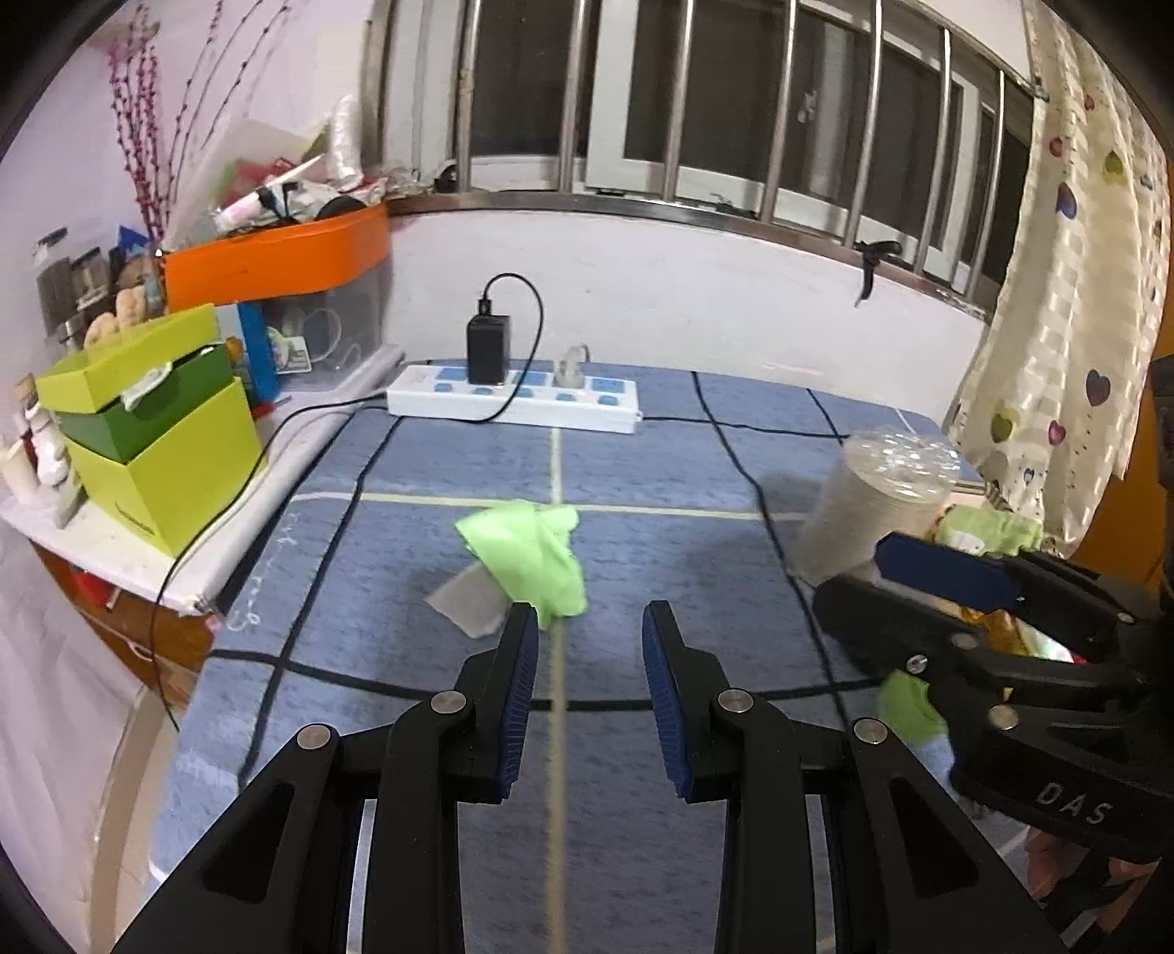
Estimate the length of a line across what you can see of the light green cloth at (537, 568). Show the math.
Actual size ≈ 8.2 cm
Opposite edges: (508, 502), (559, 617)
Size in the image = √((559 - 508)² + (617 - 502)²) = 126 px
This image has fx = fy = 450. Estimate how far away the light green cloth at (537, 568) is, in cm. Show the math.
Depth = focal length × actual size / size in the image = 450 × 8.2 / 126 = 29.3 cm
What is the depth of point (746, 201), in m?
0.53
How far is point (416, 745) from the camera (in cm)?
6.4
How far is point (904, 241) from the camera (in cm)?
53.1
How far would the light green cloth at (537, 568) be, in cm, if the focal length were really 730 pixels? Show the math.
Depth = focal length × actual size / size in the image = 730 × 8.2 / 126 = 47.5 cm
